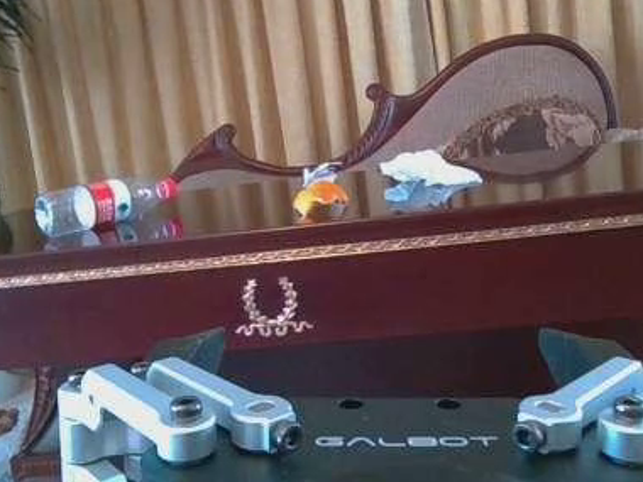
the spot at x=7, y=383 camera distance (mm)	1868
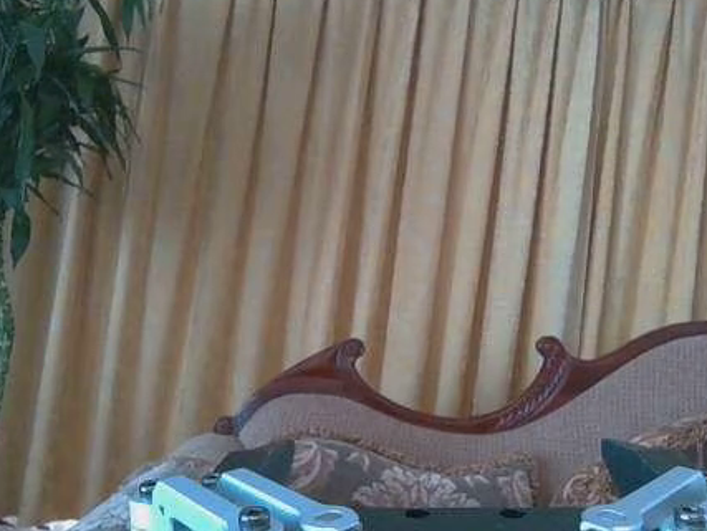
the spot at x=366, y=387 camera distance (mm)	1811
